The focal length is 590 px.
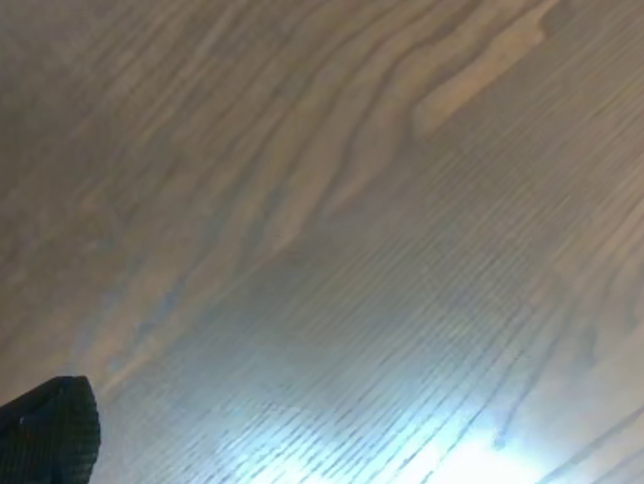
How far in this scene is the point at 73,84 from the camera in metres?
0.327

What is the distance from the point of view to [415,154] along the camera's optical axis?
1.108ft

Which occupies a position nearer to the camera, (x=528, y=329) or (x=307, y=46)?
(x=307, y=46)

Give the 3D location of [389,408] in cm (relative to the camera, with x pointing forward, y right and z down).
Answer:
(35.4, 4.1, 9.8)

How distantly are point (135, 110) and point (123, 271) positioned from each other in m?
0.086

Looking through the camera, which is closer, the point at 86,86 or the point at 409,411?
the point at 86,86

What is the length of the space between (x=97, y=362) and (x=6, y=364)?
4.5 centimetres

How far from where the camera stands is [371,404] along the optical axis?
1.159 feet

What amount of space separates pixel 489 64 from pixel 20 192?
0.265 meters

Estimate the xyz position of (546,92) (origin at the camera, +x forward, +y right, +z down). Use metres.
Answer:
(0.336, 0.135, -0.090)

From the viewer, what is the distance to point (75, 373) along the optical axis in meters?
0.345

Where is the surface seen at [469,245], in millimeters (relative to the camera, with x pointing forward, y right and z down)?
(345, 88, 2)

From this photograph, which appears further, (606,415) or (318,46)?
(606,415)

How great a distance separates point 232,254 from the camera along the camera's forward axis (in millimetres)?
341

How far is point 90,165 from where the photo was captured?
333 mm

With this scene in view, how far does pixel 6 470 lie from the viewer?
80mm

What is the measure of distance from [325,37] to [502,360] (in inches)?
8.56

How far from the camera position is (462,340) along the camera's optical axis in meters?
0.351

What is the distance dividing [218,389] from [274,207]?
4.22 inches

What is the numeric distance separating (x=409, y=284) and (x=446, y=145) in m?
0.084

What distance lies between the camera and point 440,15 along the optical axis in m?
0.329
